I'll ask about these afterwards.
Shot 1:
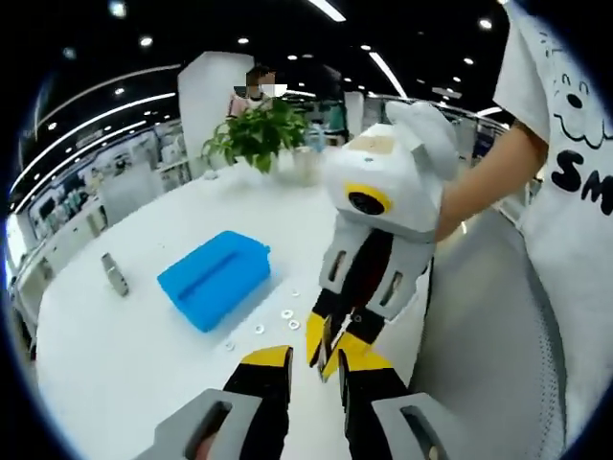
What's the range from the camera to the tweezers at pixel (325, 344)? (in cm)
Estimated at 14.5 cm.
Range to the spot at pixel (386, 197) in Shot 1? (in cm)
Looks like 9.6 cm.
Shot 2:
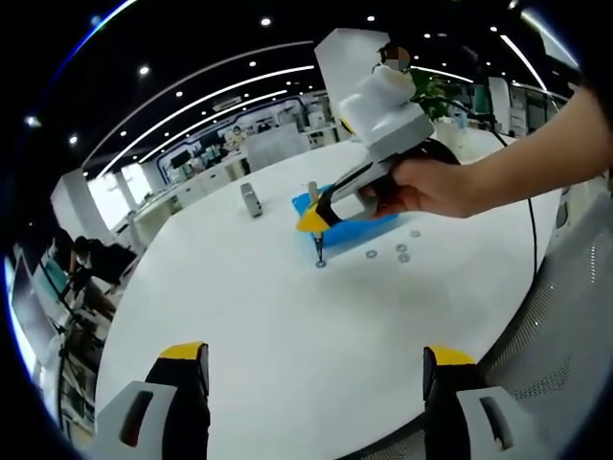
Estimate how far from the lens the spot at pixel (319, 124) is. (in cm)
About 301.0 cm from the camera.
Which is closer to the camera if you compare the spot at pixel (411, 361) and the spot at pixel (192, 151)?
The closer one is the spot at pixel (411, 361).
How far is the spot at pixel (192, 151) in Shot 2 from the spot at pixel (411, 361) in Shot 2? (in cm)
I'd say 612.5 cm.
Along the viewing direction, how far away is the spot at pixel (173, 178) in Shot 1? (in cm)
That's 294.9 cm.
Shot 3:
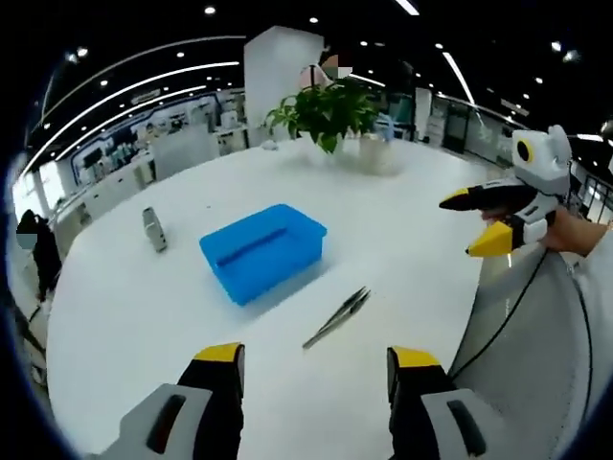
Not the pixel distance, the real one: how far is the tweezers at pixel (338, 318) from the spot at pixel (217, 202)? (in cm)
The distance is about 43.7 cm.
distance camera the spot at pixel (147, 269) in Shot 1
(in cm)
The camera is 33.9 cm from the spot at pixel (147, 269) in Shot 1.
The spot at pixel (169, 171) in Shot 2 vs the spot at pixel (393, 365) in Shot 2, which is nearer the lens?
That would be the spot at pixel (393, 365) in Shot 2.
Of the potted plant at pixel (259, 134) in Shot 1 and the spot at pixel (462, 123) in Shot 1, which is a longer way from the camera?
The spot at pixel (462, 123) in Shot 1 is further.
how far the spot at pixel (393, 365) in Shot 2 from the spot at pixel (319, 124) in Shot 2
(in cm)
About 364.2 cm apart.
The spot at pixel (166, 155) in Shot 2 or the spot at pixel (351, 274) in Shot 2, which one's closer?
Should be the spot at pixel (351, 274) in Shot 2.
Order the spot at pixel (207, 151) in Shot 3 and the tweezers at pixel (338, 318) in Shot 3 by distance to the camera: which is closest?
The tweezers at pixel (338, 318) in Shot 3 is closer.
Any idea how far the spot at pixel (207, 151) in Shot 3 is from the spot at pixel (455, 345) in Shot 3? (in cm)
183.8 cm or so.
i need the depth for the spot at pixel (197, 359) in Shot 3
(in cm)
Maybe 7.9 cm.
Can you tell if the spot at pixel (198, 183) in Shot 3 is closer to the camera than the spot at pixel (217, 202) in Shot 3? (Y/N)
N
